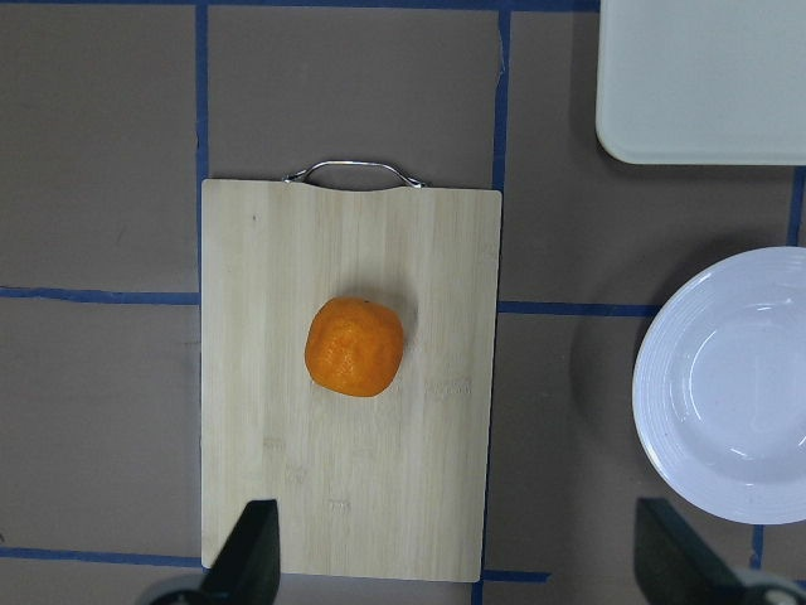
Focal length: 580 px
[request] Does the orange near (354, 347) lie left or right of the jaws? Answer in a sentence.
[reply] In the photo, the orange near (354, 347) is found to the left of the gripper.
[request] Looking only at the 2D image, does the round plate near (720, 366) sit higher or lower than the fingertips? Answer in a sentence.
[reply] The round plate near (720, 366) is higher in the 2D image.
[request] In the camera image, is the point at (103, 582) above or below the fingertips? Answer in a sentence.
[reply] The point at (103, 582) appears below the fingertips in the camera image.
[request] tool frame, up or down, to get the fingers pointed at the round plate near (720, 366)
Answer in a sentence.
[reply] For pointing at the round plate near (720, 366), the required vertical shift in the tool frame is down.
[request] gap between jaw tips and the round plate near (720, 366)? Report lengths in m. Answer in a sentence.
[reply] Right now, the round plate near (720, 366) is 0.401 meters from the gripper tips.
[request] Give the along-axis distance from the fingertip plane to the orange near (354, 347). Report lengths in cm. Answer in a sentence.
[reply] The fingertips would draw level with the orange near (354, 347) after a forward move of 25.3 centimeters.
